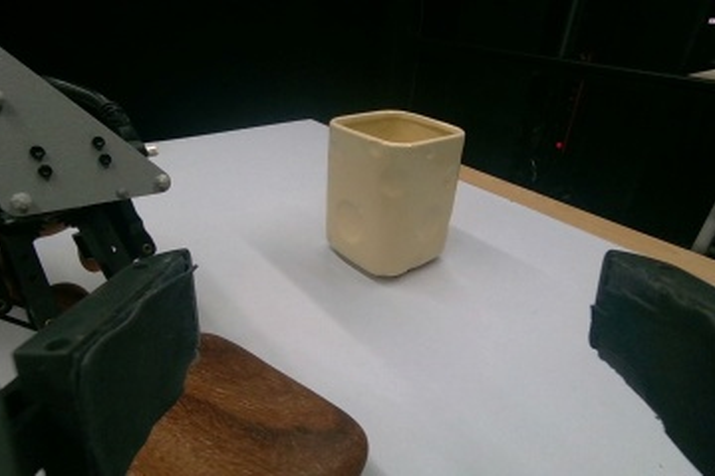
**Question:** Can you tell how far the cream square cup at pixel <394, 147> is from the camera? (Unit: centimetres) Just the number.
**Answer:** 27.8

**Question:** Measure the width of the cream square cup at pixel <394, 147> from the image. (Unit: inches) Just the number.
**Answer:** 3.8

